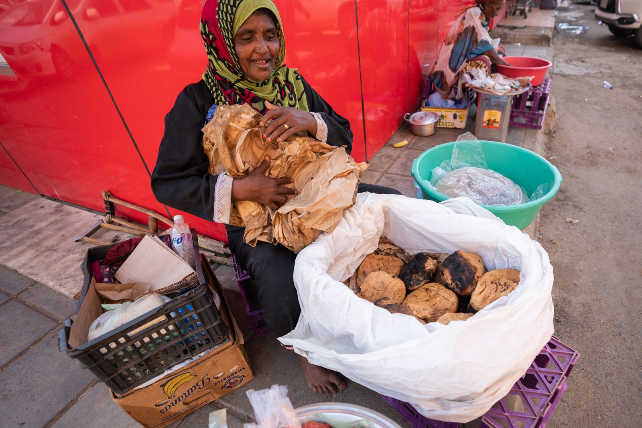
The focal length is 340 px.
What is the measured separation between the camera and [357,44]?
298cm

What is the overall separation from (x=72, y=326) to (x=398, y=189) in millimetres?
2604

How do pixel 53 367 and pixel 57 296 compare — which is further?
pixel 57 296

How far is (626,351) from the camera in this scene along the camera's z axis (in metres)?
1.87

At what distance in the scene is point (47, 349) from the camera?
2189 mm

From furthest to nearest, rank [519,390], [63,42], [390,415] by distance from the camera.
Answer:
[63,42]
[390,415]
[519,390]

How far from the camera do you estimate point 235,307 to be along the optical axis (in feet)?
7.61

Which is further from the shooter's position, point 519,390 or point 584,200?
point 584,200

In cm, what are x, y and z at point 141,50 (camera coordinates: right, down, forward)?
(-105, -96, 202)

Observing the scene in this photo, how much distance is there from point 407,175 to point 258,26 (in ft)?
7.48

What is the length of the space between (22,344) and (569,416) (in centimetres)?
318

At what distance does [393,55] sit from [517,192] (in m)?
2.20

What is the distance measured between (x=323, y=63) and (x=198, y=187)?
1.53m

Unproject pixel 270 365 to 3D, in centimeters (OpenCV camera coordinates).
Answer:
(-28, 83, 189)

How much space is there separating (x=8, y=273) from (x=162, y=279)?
2181 millimetres

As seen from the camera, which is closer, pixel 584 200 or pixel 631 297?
pixel 631 297

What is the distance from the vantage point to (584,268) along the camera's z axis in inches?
94.5

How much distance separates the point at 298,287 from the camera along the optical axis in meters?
1.43

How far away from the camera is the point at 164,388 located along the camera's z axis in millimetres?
1560

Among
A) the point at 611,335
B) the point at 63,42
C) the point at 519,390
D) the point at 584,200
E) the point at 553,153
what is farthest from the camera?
the point at 553,153

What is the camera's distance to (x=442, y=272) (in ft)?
5.13

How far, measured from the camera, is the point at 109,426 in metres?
1.72

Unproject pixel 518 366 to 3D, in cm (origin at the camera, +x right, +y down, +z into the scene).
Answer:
(64, 49, 111)
